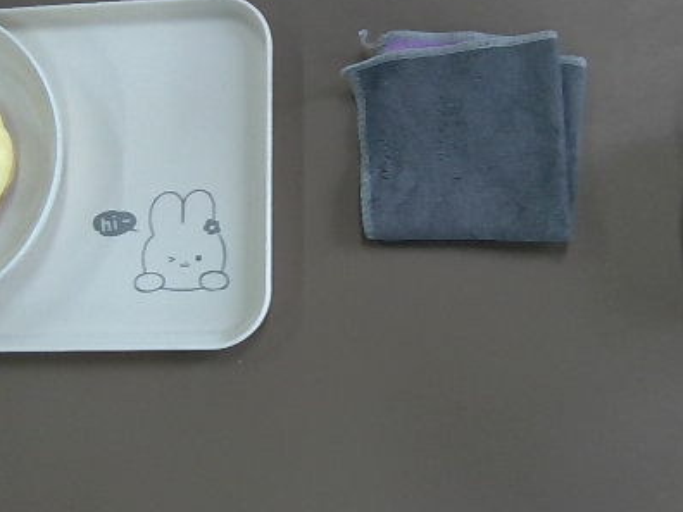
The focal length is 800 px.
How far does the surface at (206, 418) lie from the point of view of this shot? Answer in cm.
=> The distance from the camera to the surface at (206, 418) is 48.9 cm.
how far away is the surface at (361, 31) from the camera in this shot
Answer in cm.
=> From where the picture was taken, the surface at (361, 31) is about 49.5 cm away.
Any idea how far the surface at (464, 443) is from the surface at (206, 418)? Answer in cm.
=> Measured in 3D, the distance from the surface at (464, 443) to the surface at (206, 418) is 15.5 cm.
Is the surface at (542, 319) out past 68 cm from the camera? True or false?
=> false
